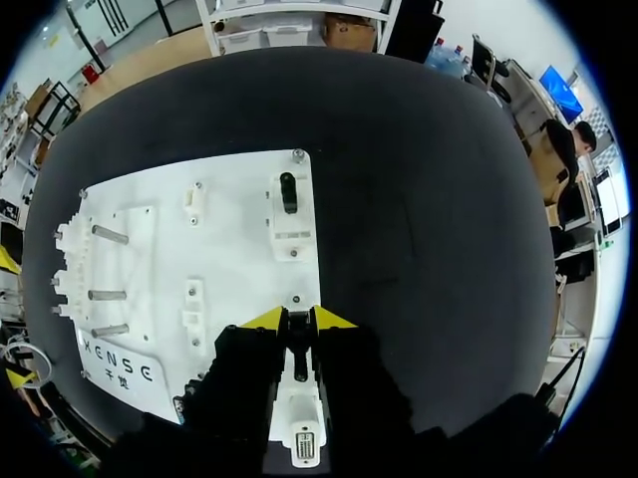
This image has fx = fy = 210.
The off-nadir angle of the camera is 13 deg.
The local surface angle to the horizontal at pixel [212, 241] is 0 deg.
